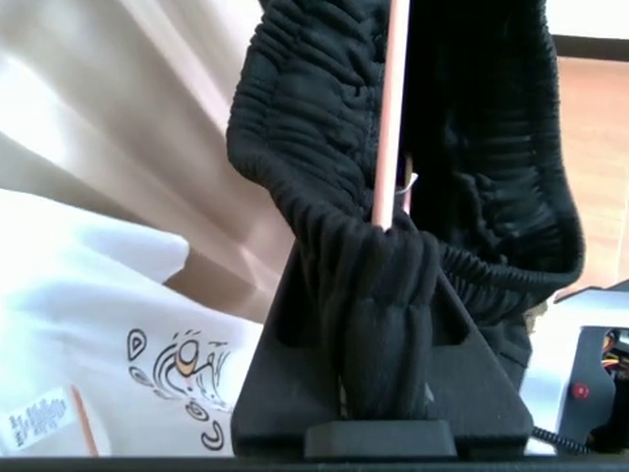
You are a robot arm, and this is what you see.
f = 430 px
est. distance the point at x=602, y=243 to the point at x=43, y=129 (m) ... 1.399
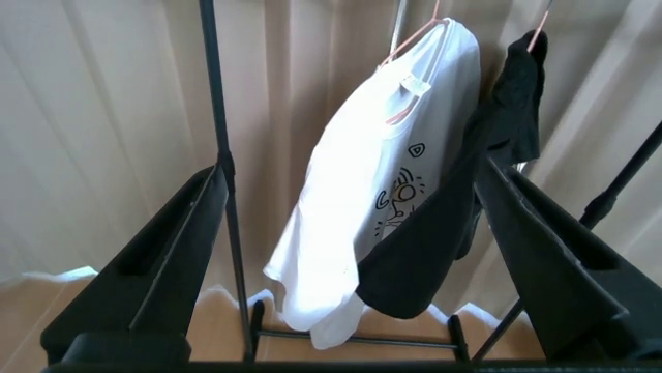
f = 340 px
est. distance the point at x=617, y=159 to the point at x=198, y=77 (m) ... 0.925
